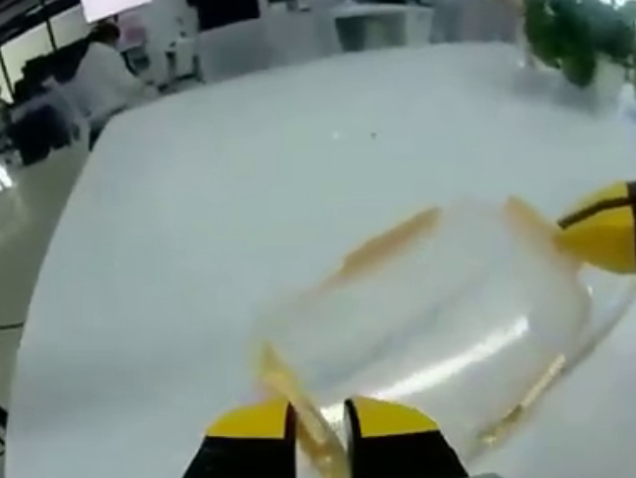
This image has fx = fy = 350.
1. how far is it pixel (276, 310) to the white table at (274, 149)
Report lengths in m. Round it. Just the number.
0.30
2. pixel (276, 310) vs pixel (348, 117), which is further away
pixel (348, 117)
3. Which is further into the scene, pixel (161, 351) or pixel (353, 114)?
pixel (353, 114)
